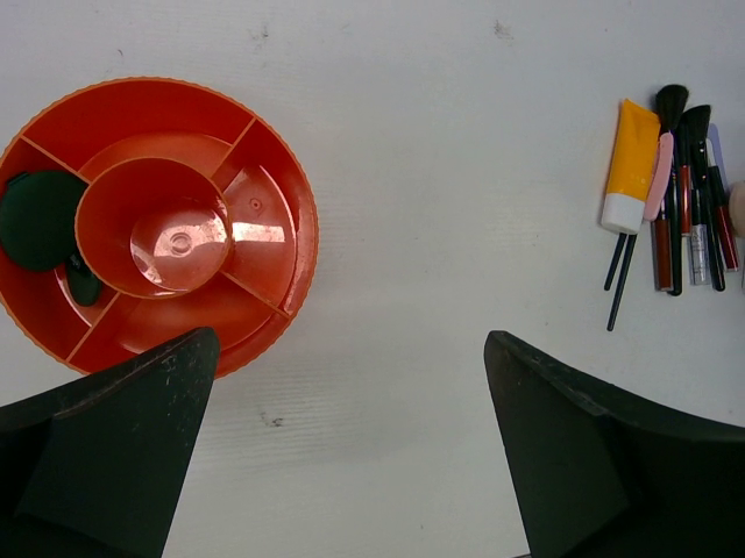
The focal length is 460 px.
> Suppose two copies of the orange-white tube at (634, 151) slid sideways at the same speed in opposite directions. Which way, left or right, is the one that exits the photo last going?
left
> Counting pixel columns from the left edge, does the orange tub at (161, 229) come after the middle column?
no
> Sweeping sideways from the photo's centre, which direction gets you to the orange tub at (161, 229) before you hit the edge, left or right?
left
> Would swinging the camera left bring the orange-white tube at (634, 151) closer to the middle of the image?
no
